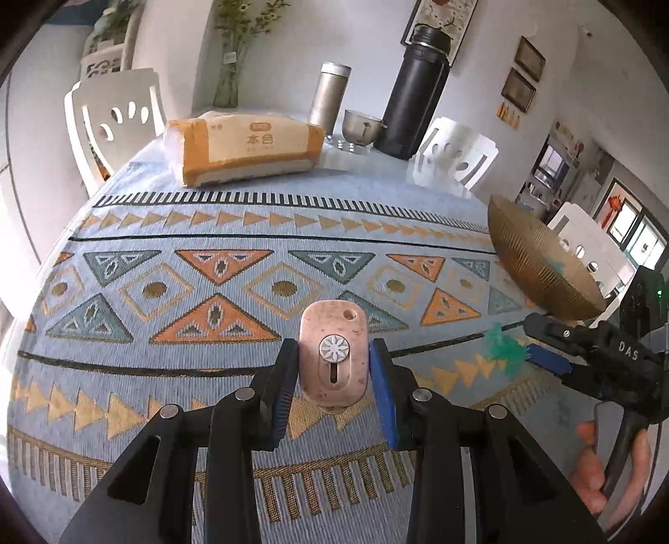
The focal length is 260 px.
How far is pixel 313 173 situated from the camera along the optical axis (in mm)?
364

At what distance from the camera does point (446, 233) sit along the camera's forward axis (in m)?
0.34

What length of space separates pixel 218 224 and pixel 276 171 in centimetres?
13.1

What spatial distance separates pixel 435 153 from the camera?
85.3 centimetres

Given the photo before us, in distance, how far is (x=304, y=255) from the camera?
0.728ft

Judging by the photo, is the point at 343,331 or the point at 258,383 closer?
the point at 258,383

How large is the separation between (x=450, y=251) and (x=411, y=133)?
0.41 m

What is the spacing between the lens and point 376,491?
101 millimetres

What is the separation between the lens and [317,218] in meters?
0.27

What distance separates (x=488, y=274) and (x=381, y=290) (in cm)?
18.4

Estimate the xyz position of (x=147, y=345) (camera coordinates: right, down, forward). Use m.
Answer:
(-0.113, 0.040, 0.125)

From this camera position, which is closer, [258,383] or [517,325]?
[258,383]

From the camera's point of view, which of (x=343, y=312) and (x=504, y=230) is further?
(x=504, y=230)

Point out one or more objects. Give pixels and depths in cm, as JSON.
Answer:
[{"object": "patterned cloth", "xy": [218, 234], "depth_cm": 21.2}, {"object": "pink tag", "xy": [333, 356], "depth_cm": 11.8}]

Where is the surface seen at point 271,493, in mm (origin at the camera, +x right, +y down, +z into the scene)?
(-29, 104, 90)

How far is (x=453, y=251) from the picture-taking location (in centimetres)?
30.5

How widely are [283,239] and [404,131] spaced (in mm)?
505

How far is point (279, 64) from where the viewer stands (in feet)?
2.16
